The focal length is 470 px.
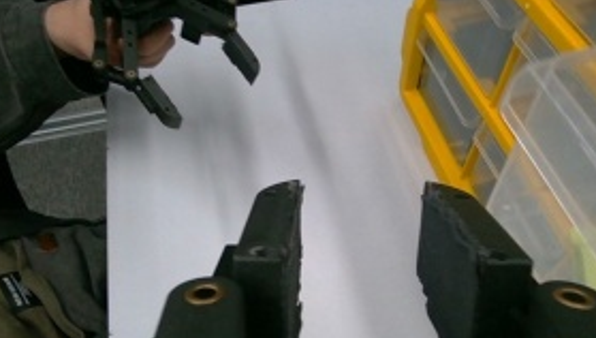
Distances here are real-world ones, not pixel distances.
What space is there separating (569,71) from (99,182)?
1249 millimetres

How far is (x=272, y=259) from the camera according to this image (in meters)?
0.072

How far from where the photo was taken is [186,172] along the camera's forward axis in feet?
1.572

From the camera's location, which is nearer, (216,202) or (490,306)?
(490,306)

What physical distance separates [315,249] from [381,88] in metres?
0.216

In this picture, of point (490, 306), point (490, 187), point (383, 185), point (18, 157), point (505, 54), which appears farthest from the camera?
point (18, 157)

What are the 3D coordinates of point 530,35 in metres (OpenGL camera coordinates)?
(0.144, 0.083, -0.284)

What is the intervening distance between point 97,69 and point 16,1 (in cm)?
16.5

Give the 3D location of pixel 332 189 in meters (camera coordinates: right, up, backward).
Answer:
(0.034, -0.020, -0.460)

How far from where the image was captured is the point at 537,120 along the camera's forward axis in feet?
0.428

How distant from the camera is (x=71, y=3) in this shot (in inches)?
15.48

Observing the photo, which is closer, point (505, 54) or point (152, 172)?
point (505, 54)

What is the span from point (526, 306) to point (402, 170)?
40.6 centimetres

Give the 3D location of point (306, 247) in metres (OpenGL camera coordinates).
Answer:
(0.008, -0.072, -0.425)

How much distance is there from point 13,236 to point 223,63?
314 millimetres

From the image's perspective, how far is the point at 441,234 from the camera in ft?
0.291

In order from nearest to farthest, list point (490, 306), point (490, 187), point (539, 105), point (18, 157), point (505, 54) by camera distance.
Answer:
point (490, 306) < point (539, 105) < point (505, 54) < point (490, 187) < point (18, 157)

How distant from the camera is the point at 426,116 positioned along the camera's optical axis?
18.82 inches

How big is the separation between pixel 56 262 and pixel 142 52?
0.284 m

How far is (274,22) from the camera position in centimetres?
61.0

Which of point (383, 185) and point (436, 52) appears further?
point (383, 185)

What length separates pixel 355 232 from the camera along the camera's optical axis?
0.432 metres

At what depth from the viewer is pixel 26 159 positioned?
129.6 cm
